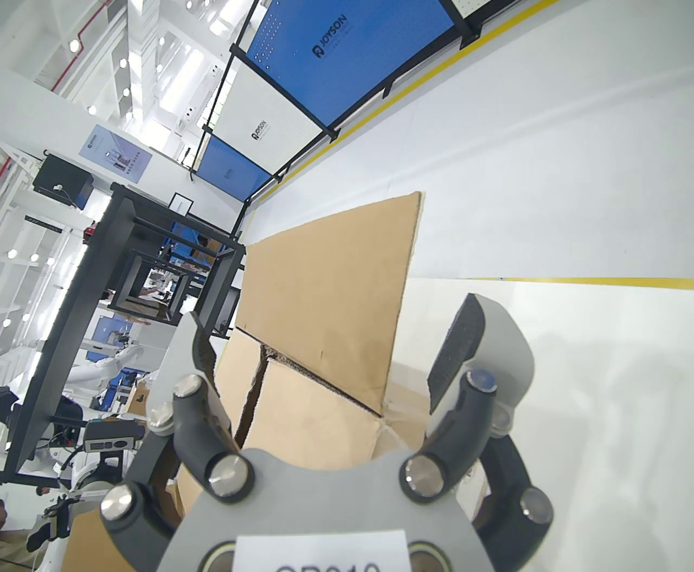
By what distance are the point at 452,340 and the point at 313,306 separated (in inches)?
4.99

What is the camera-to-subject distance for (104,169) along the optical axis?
3498mm

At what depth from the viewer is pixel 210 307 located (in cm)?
81.2

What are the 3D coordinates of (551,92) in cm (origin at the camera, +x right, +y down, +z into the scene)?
(85.7, -81.1, 101.0)

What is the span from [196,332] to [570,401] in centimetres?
25.7

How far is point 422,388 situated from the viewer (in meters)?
0.295

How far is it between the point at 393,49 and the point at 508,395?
7.996 ft

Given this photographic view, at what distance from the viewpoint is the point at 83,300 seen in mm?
682

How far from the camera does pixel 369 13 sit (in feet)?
5.194

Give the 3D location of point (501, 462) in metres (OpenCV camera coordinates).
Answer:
(0.043, 0.049, 0.071)

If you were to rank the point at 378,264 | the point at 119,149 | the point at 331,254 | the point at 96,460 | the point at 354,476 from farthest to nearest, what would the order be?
the point at 119,149, the point at 96,460, the point at 331,254, the point at 378,264, the point at 354,476

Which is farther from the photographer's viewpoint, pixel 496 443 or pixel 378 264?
pixel 378 264

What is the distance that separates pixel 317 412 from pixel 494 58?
77.72 inches

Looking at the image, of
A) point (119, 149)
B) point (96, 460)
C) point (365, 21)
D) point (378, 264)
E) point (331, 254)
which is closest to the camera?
point (378, 264)

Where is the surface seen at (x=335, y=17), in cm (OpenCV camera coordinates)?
(-7.4, -183.7, 164.5)

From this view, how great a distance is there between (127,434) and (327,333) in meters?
0.391

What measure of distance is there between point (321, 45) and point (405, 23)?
637mm

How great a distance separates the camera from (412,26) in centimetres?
159.6

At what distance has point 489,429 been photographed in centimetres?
6.6

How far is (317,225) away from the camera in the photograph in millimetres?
218

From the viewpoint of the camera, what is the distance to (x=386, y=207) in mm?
155

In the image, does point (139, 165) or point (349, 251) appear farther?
point (139, 165)
